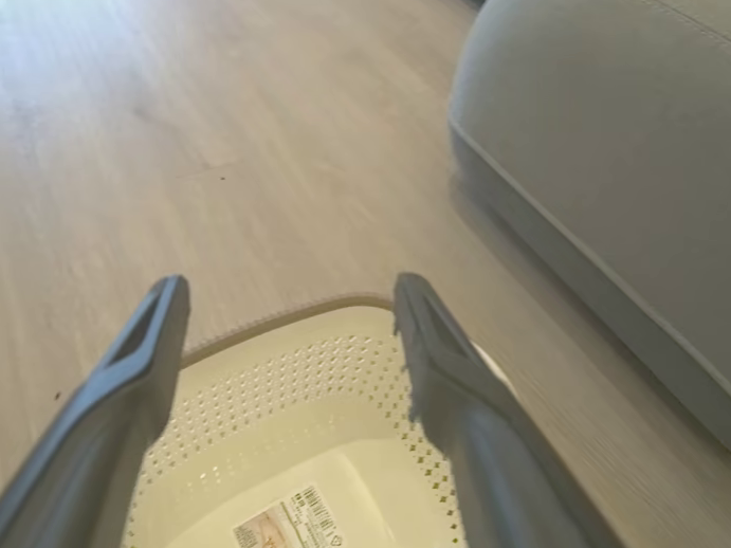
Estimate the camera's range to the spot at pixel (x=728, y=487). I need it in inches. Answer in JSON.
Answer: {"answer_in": 22.3}
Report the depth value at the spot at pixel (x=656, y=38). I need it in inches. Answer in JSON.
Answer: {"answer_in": 17.3}
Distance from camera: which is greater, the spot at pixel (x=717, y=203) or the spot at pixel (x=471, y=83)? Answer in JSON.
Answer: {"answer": "spot at pixel (x=471, y=83)"}
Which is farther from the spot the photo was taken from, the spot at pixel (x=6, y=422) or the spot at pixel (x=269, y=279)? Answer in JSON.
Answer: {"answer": "spot at pixel (x=269, y=279)"}
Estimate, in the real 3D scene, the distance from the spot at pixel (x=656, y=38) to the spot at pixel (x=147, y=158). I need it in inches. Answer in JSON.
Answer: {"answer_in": 24.0}
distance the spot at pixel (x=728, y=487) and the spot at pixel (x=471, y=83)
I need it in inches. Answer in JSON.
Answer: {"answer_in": 19.6}
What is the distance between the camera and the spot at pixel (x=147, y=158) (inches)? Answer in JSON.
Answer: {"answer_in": 27.4}
